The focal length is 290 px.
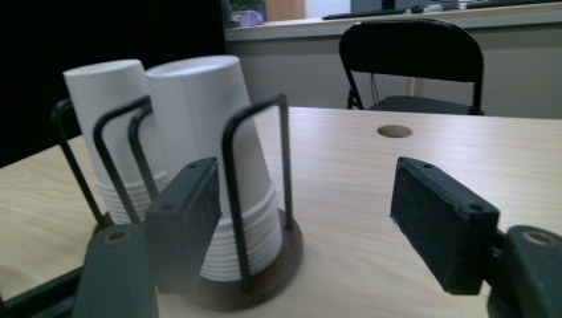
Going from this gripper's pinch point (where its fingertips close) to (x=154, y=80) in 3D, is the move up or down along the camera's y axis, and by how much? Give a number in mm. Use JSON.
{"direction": "up", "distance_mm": 49}

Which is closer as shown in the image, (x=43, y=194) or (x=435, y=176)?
(x=435, y=176)

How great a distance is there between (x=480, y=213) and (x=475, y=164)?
314 mm

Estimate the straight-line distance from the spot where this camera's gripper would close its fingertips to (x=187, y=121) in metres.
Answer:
0.079

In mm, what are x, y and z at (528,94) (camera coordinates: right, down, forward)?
(1097, -283, 1266)

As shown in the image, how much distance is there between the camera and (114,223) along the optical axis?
259 millimetres

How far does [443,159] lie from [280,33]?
141.9 centimetres

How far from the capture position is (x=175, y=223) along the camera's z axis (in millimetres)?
67

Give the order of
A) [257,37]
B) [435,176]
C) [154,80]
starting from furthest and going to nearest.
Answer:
[257,37] → [154,80] → [435,176]

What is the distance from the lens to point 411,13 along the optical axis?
1.409m

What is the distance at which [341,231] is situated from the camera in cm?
25.1

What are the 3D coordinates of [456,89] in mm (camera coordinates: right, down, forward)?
(829, -326, 1348)

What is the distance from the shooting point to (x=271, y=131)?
469 millimetres

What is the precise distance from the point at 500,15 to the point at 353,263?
1.443 m

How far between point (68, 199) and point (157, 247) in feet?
1.178

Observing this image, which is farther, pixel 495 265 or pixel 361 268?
pixel 361 268

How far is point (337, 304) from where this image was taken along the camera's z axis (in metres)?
0.192

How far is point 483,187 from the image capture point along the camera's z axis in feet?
0.944

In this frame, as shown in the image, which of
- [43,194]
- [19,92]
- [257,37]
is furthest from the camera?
[257,37]

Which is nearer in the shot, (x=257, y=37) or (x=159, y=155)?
(x=159, y=155)

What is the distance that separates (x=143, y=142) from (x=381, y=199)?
0.222 meters

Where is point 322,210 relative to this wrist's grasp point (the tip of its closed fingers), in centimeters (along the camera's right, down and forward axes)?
(3.2, 4.3, 16.8)

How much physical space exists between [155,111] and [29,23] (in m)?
1.191

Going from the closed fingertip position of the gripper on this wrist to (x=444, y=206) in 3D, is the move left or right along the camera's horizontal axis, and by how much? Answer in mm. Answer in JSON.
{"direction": "right", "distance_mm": 33}

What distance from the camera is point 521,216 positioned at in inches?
9.68

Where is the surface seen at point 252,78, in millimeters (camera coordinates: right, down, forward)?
(-171, -488, 1763)

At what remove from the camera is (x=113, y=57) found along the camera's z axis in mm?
1146
